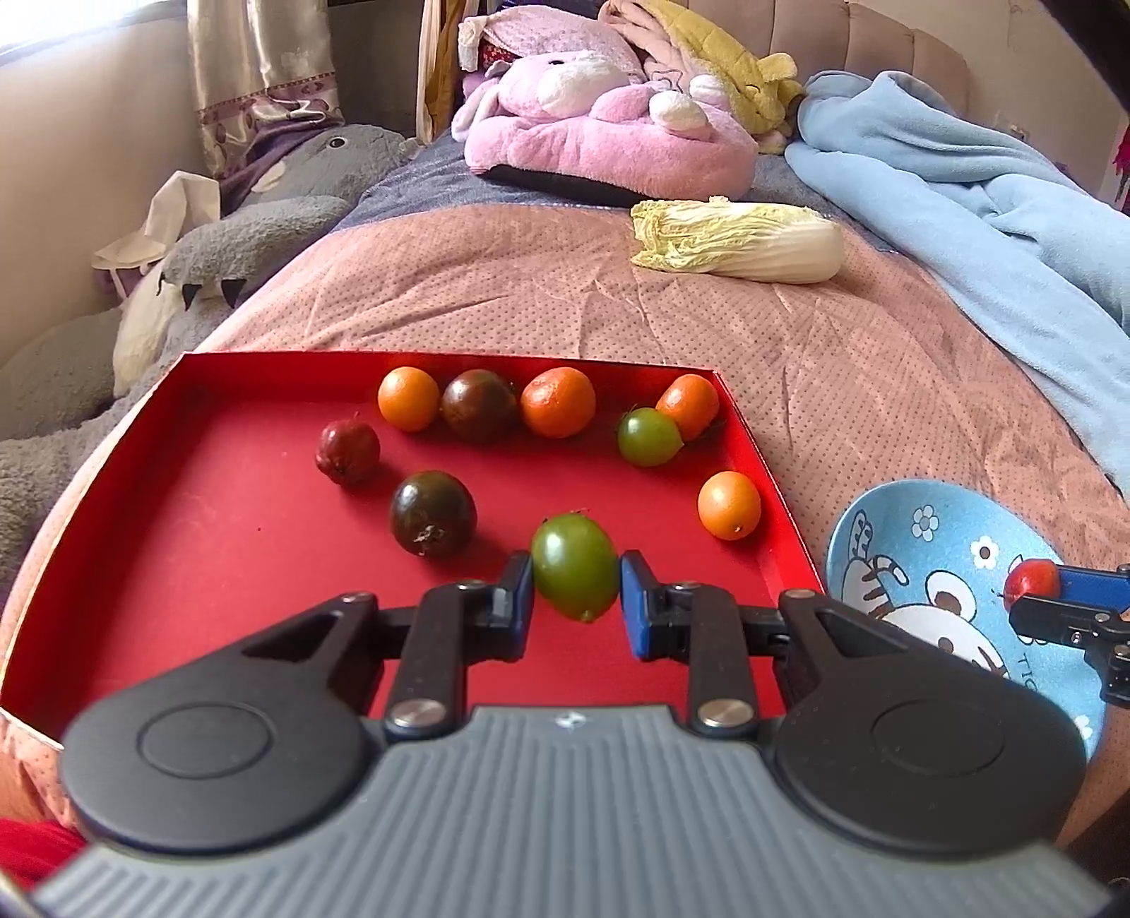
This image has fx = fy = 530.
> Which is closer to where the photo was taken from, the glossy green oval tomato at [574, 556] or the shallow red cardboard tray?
the glossy green oval tomato
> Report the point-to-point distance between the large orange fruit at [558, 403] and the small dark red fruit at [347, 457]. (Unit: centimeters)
~10.9 cm
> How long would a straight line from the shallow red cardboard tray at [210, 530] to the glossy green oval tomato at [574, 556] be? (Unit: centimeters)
~19.0 cm
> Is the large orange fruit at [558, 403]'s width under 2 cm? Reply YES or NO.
NO
